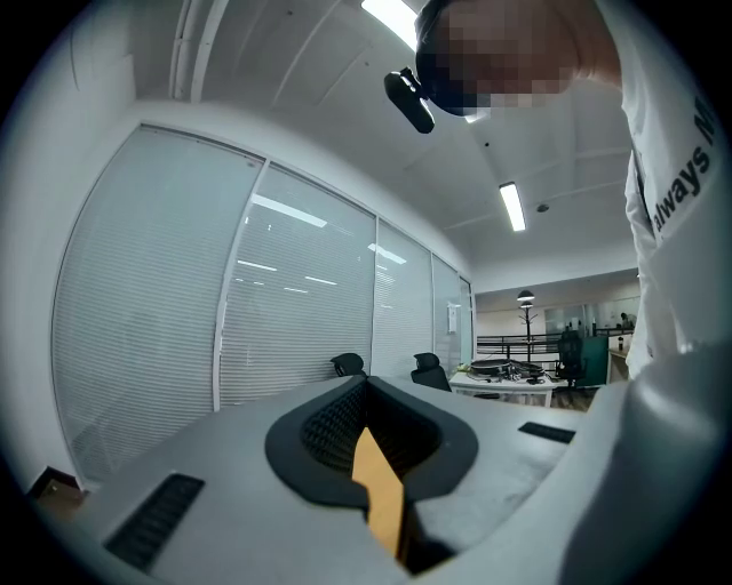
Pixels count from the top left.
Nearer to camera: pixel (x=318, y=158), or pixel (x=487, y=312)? pixel (x=318, y=158)
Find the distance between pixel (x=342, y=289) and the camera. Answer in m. roughly 1.27 m
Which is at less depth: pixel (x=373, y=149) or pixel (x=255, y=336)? pixel (x=255, y=336)
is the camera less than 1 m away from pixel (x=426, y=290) no
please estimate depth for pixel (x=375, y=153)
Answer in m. roughly 1.81 m
